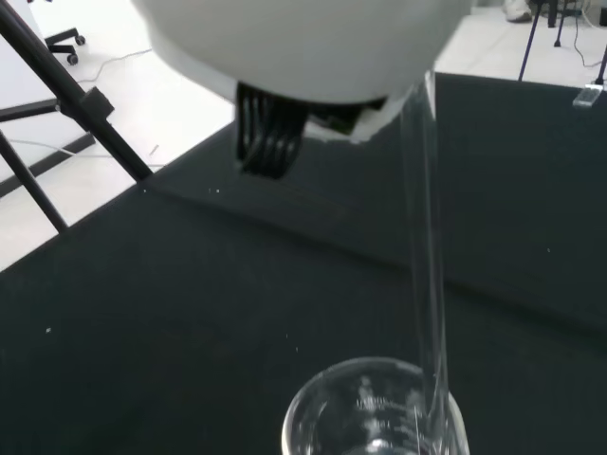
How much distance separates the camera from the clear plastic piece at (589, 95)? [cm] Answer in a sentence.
I'd say 59.7 centimetres.
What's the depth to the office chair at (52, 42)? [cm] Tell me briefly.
356.4 centimetres.
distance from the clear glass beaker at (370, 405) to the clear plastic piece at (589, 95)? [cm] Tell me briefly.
About 48.2 centimetres, straight-line.
